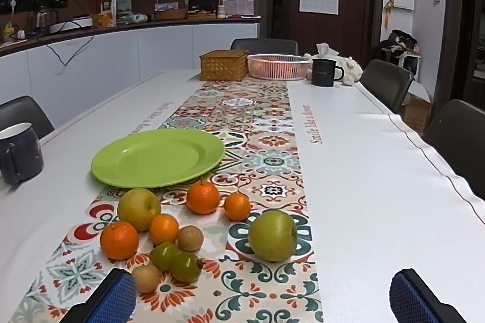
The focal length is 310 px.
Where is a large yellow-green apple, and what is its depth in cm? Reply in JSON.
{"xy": [273, 232], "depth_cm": 28.1}
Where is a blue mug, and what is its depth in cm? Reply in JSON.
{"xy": [18, 152], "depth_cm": 39.5}
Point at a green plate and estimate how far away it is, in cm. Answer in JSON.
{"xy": [165, 156], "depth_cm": 49.8}
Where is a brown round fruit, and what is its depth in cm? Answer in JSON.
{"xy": [190, 237], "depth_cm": 30.0}
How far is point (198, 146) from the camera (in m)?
0.524
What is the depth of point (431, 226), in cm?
35.6
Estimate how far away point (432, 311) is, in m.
0.077
